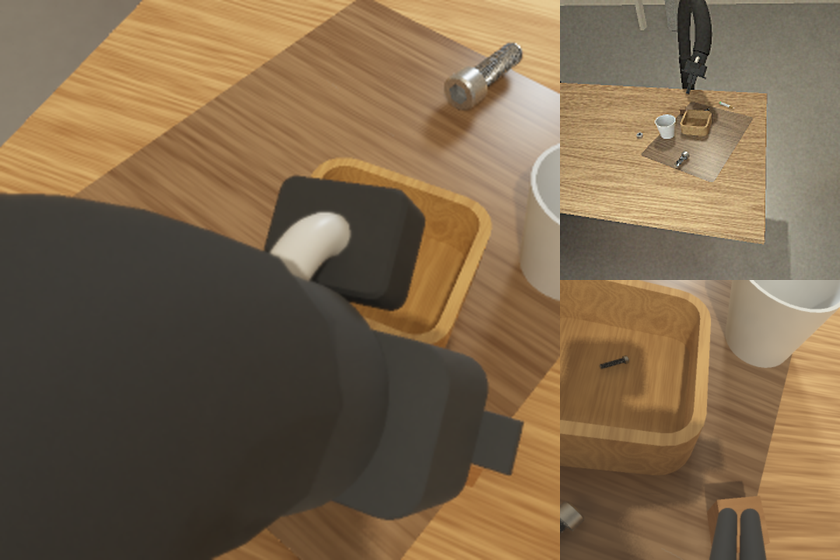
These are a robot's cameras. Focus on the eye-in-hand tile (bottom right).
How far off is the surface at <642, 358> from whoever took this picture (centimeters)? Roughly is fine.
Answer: Roughly 26 centimeters.
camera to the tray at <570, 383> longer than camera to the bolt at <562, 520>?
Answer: yes
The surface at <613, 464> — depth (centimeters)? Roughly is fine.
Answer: It's roughly 21 centimeters from the lens.
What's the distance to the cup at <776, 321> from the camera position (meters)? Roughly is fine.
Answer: Its depth is about 0.23 meters.
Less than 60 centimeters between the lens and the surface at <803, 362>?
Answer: yes
